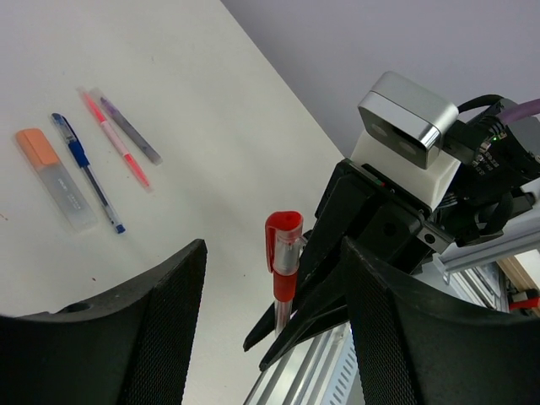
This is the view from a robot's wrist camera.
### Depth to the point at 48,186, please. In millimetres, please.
329 millimetres

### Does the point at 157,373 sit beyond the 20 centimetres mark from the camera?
no

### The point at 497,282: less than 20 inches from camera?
no

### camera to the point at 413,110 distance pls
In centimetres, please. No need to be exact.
15 centimetres

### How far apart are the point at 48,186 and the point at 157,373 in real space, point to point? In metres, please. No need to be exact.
0.32 metres

